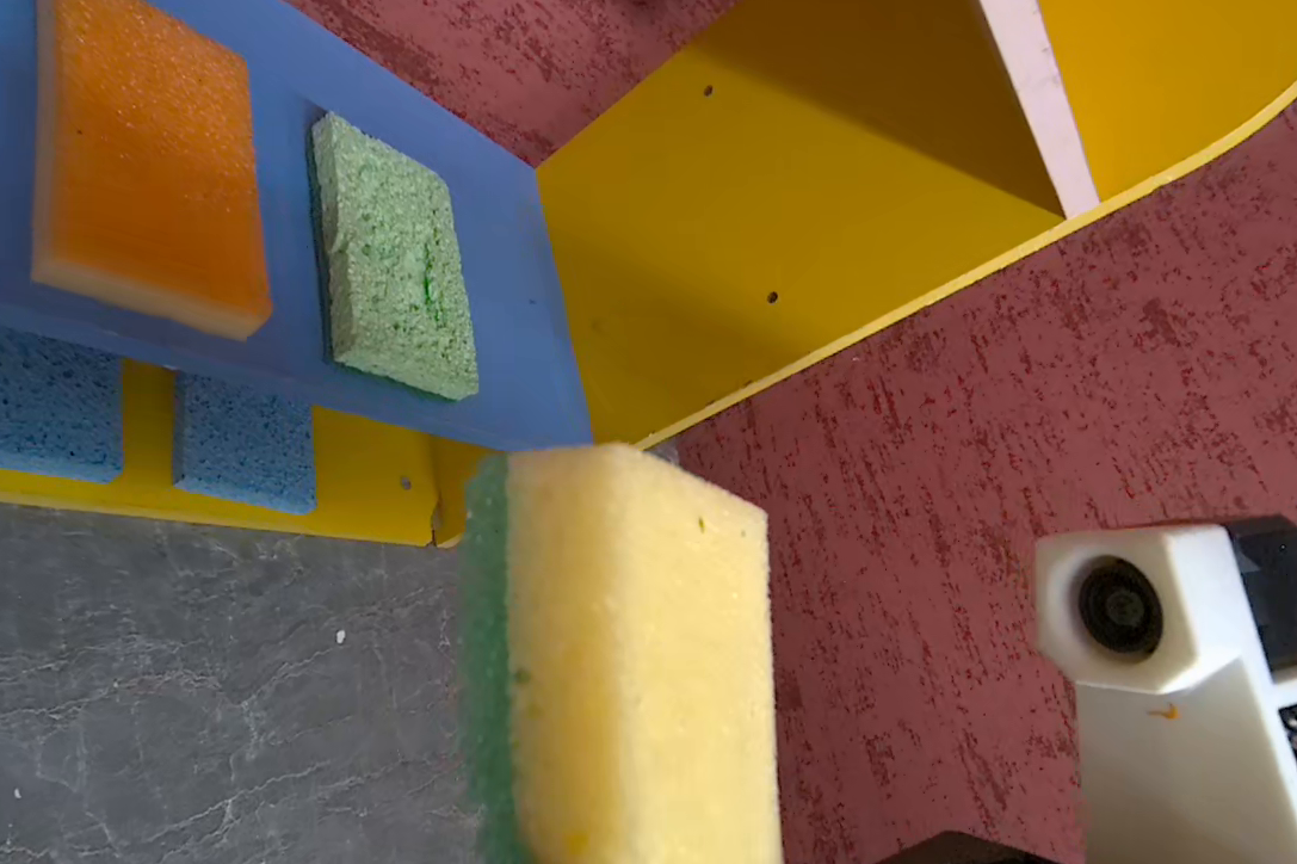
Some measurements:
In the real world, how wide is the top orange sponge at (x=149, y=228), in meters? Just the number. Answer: 0.073
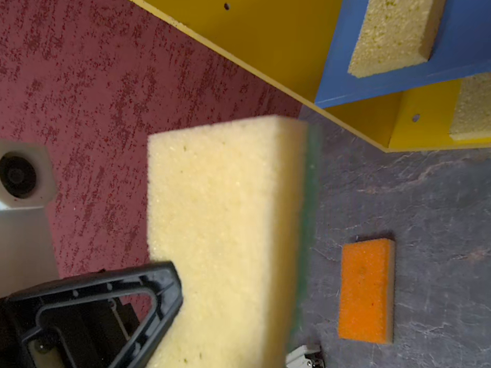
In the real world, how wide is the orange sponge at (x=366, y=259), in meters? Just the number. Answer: 0.065
